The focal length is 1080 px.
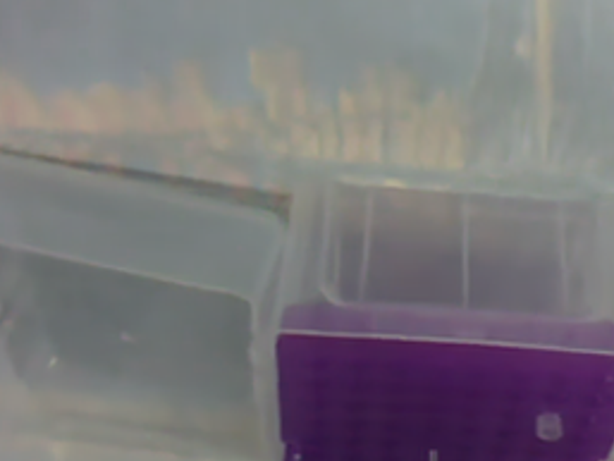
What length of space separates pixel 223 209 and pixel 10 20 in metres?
0.066

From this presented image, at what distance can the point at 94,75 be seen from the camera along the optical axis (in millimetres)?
233

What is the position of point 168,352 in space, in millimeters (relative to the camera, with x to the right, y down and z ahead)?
(-39, 35, 317)

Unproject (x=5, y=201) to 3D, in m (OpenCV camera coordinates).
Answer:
(-0.071, -0.007, 0.268)

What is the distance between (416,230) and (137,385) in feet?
0.406

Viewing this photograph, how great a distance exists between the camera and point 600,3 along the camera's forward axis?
20.3cm

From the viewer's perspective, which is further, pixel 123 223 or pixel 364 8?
pixel 123 223

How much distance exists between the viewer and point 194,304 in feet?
0.974

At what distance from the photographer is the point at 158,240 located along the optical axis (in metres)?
0.274

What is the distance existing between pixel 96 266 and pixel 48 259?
0.038ft

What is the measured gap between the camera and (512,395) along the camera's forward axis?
9.26 inches

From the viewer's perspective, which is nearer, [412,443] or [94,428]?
[412,443]

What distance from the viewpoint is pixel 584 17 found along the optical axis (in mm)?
207

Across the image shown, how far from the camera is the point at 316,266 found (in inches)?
9.32

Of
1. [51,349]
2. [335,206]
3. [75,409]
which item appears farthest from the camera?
[75,409]

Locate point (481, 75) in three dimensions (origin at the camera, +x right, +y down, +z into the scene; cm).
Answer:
(3.6, -3.2, 22.1)

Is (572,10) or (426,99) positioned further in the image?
(426,99)

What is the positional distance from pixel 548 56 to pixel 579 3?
1.4 centimetres

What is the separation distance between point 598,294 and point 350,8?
82mm

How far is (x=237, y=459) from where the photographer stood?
0.368 meters

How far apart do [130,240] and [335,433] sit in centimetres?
7.0

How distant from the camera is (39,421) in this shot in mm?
355

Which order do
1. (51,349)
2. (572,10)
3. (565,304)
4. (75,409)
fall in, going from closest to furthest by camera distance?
(572,10)
(565,304)
(51,349)
(75,409)
